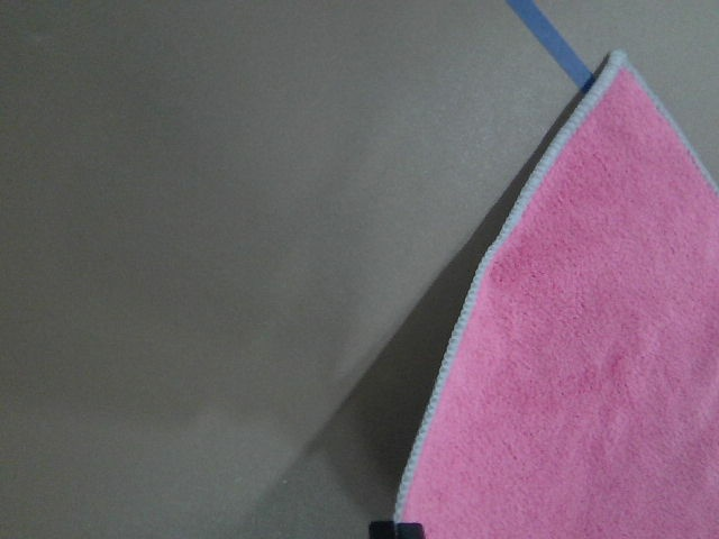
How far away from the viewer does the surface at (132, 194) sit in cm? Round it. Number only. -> 17
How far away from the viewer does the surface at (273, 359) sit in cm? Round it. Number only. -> 19
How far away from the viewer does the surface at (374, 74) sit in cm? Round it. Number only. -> 19
